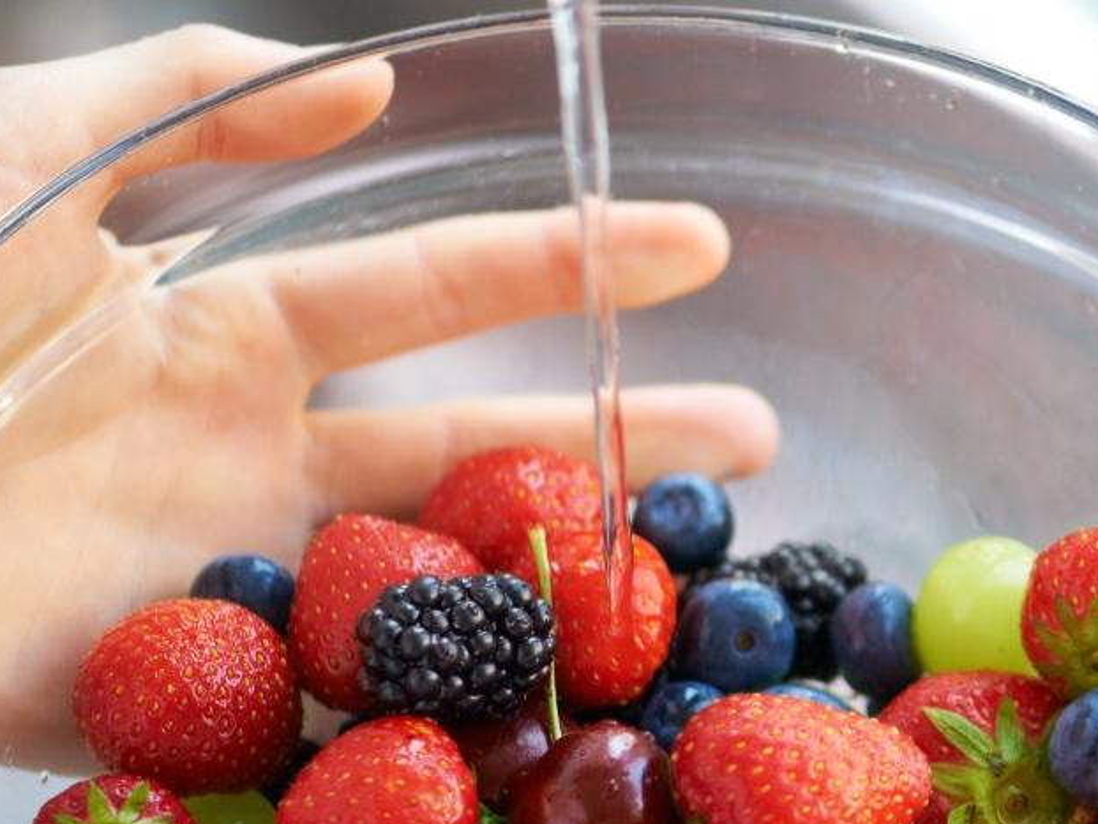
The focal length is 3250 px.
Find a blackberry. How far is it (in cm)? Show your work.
Pixel: (456, 646)
Edges: (362, 655), (551, 636)
Size in the image = sqrt((551 - 362)^2 + (655 - 636)^2) = 190 px
Physical size: about 2.4 cm
Depth = focal length * physical size / size in the image = 3250 * 2.4 / 190 = 41.1 cm
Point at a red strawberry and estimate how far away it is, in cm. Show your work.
Pixel: (793, 789)
Edges: (678, 787), (925, 791)
Size in the image = sqrt((925 - 678)^2 + (791 - 787)^2) = 247 px
Physical size: about 3.1 cm
Depth = focal length * physical size / size in the image = 3250 * 3.1 / 247 = 40.8 cm
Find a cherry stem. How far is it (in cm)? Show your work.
Pixel: (549, 600)
Edges: (541, 524), (556, 740)
Size in the image = sqrt((556 - 541)^2 + (740 - 524)^2) = 217 px
Physical size: about 2.9 cm
Depth = focal length * physical size / size in the image = 3250 * 2.9 / 217 = 43.4 cm
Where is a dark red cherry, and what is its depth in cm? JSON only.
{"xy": [594, 814], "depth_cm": 40.6}
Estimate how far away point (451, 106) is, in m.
0.471
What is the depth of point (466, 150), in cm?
48.1
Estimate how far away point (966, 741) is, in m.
0.423
